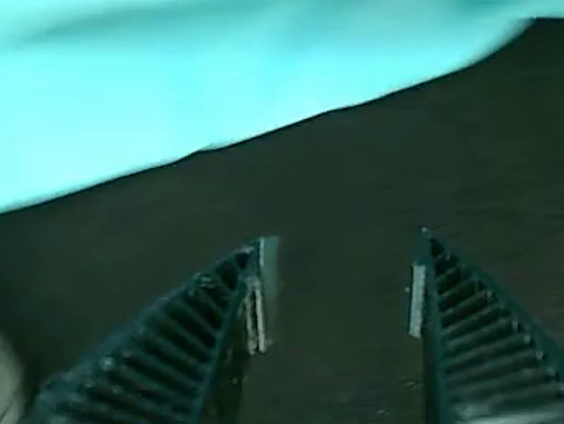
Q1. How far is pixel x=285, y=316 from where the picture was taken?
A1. 22.7 cm.

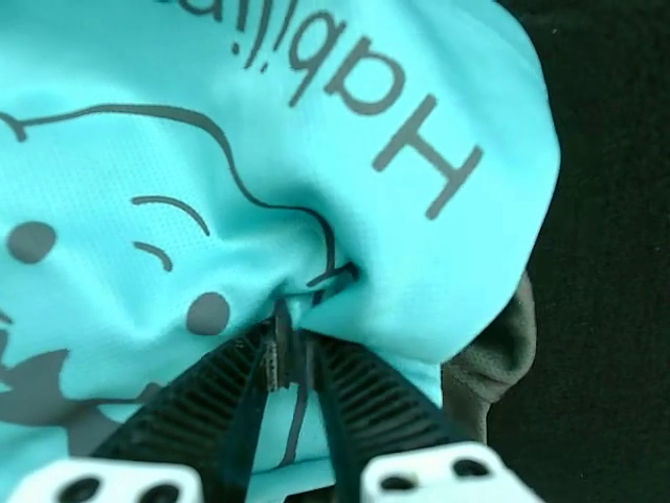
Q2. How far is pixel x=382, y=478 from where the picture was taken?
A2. 7.3 cm.

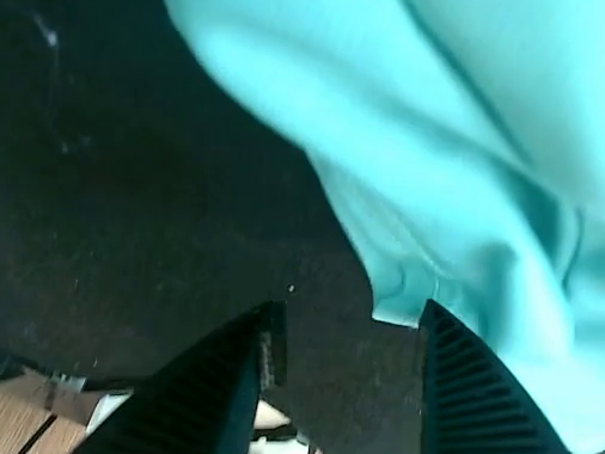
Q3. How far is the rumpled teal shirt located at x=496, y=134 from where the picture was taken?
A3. 12.1 cm.

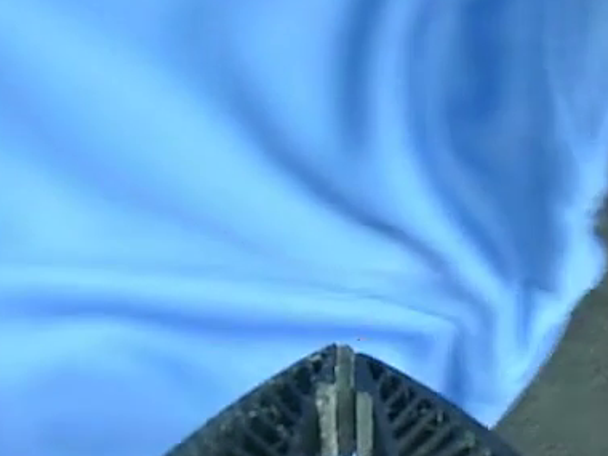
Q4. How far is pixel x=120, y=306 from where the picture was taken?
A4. 16.8 cm.

